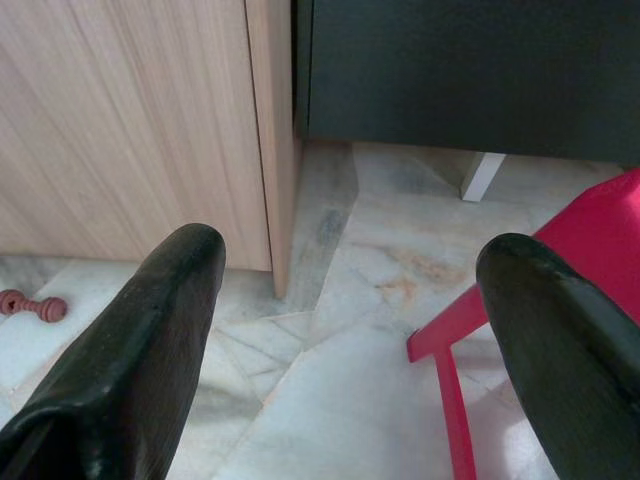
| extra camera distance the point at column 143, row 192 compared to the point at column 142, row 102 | 11 centimetres. |
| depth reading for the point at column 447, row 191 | 85 centimetres. |
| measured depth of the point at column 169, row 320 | 7 centimetres. |
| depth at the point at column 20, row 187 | 48 centimetres. |
